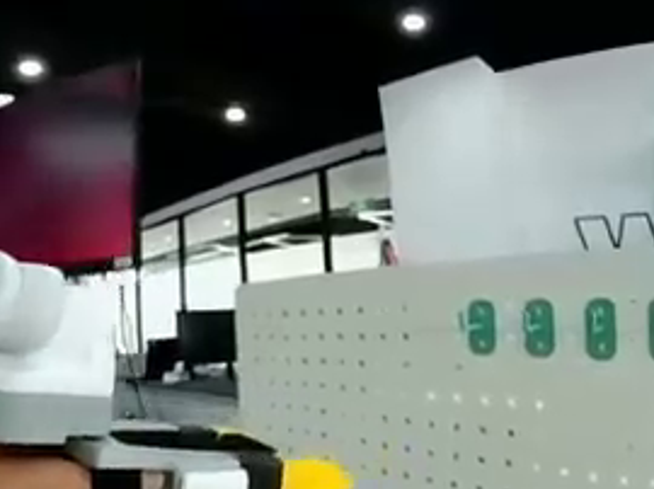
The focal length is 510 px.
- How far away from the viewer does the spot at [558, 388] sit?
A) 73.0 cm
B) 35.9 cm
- B) 35.9 cm
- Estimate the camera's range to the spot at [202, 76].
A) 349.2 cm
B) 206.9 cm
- A) 349.2 cm
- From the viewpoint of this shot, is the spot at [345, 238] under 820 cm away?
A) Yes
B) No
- A) Yes
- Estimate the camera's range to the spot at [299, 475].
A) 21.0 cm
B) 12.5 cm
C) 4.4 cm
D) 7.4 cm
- A) 21.0 cm
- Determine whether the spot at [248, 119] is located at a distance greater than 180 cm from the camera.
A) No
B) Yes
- B) Yes
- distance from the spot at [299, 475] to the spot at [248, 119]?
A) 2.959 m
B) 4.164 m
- B) 4.164 m
